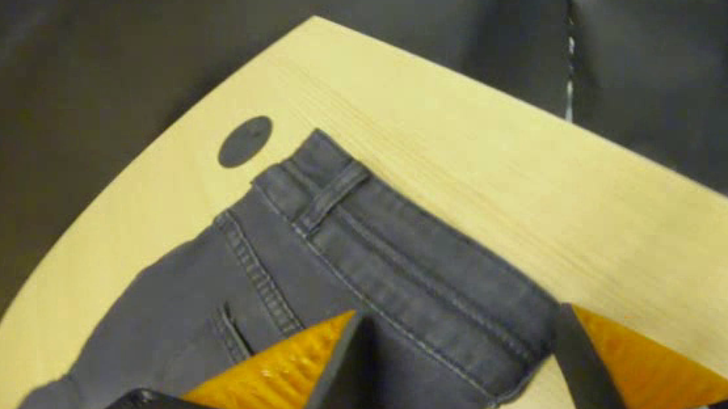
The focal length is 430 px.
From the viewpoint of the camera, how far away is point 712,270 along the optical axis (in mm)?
124

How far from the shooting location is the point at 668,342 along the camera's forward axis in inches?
4.78

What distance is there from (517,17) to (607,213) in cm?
47.8

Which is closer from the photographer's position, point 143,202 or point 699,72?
point 143,202

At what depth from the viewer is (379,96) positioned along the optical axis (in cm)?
28.5

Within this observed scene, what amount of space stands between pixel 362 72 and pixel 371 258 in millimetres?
185

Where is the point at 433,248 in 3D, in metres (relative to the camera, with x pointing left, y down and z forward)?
(-0.031, 0.023, 0.190)

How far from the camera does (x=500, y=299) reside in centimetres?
16.1

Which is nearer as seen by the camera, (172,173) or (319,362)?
(319,362)

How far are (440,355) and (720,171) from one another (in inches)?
32.51

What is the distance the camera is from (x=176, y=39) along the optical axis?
379 mm

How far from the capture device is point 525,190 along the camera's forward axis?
19.0cm

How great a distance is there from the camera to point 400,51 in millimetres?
310

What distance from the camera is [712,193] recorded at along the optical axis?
139 millimetres

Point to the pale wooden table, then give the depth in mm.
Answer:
(667, 232), 143 mm

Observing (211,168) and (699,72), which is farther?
(699,72)

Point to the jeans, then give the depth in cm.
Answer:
(379, 272), 19.2 cm

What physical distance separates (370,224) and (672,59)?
2.116 feet

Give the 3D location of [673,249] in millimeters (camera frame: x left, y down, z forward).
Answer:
(-123, 26, 138)
